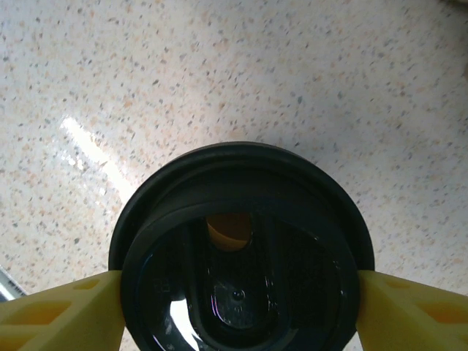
Robot, how far are your fingertips from the black lid, in inches? 0.6 inches
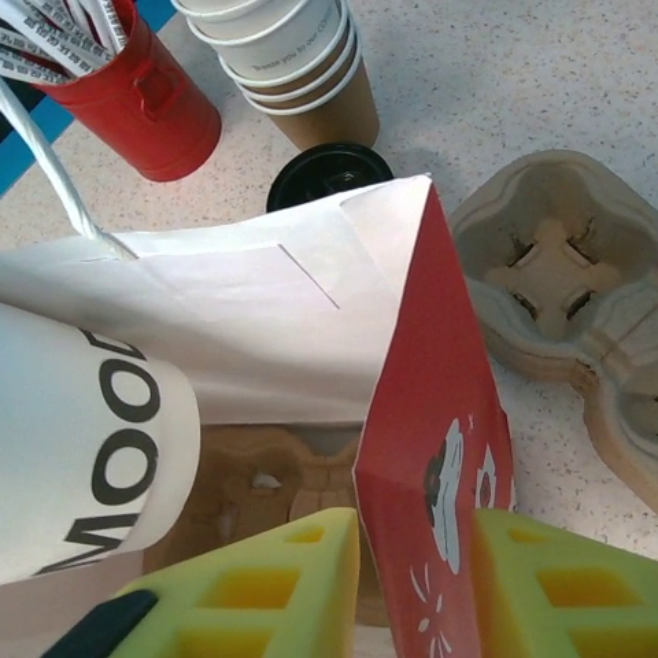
Robot, how far are your fingertips from the lid at <325, 170>, in inches? 12.9 inches
